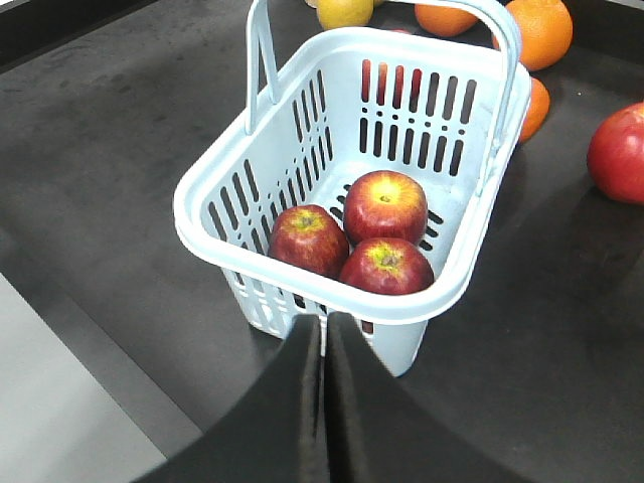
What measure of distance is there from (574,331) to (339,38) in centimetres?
30.9

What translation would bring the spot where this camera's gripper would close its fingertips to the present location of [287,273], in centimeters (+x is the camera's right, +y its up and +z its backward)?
(-2.0, 0.3, -17.7)

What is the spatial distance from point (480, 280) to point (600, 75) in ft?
1.138

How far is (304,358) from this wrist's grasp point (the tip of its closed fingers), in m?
0.027

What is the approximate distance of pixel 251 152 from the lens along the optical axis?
1.257ft

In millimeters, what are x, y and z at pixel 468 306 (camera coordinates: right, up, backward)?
(120, -65, -413)

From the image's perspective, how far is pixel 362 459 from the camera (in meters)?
0.064

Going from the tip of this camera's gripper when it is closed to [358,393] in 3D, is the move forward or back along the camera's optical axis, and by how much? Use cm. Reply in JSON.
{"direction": "back", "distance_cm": 3.8}

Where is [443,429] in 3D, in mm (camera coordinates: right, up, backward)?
(18, -29, -74)

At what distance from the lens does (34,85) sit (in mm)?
698

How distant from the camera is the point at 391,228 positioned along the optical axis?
40.2 cm

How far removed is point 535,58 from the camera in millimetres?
579

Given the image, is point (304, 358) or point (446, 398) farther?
point (446, 398)

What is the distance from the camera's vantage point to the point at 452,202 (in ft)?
1.602

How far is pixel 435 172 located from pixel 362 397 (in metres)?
0.434

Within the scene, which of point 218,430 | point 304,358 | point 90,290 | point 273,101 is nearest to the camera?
point 218,430

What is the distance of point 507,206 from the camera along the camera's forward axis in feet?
1.582

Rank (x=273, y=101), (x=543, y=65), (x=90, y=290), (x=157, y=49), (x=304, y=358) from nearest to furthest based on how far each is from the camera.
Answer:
(x=304, y=358) < (x=273, y=101) < (x=90, y=290) < (x=543, y=65) < (x=157, y=49)

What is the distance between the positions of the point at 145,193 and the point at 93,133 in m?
0.138

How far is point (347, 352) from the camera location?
0.318 ft

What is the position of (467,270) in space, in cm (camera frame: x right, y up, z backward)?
(8.0, -2.3, -27.6)

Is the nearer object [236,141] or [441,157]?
[236,141]

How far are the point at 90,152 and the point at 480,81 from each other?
17.30 inches

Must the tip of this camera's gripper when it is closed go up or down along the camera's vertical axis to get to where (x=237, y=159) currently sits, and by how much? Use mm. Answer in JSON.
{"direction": "up", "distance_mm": 80}

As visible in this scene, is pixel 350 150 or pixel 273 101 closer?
pixel 273 101

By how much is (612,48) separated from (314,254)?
0.490 m

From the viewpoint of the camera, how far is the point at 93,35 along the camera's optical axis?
2.582 feet
